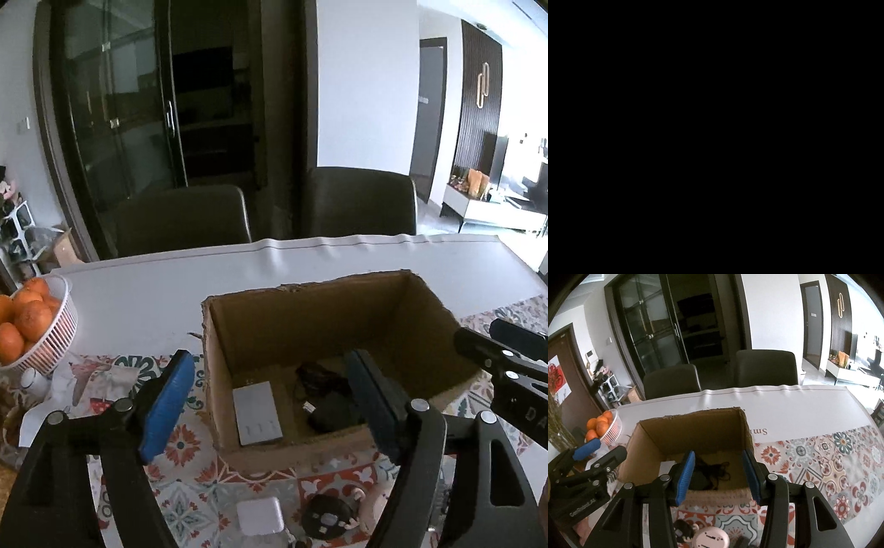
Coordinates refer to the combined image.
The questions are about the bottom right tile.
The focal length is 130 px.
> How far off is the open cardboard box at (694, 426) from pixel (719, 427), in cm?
4.9 centimeters
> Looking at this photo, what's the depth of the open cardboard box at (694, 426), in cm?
25.8 centimeters
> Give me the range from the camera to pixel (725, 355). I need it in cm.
145.4 centimeters
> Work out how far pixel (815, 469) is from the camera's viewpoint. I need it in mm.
247 millimeters
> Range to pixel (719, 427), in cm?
25.9 centimeters
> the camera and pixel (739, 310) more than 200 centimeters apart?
No
